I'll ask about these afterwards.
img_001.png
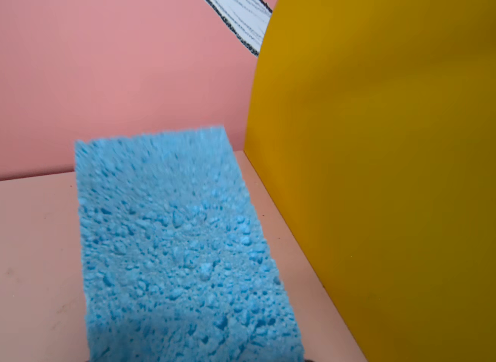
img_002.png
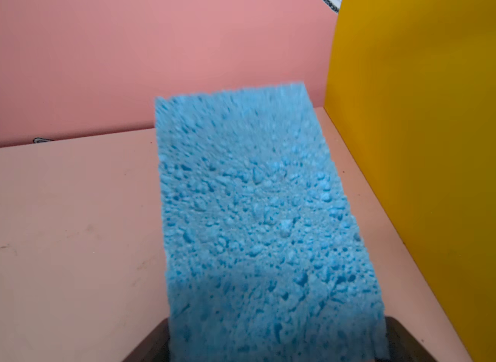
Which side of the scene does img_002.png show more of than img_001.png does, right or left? left
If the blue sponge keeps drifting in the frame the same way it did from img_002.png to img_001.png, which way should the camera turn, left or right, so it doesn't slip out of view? left
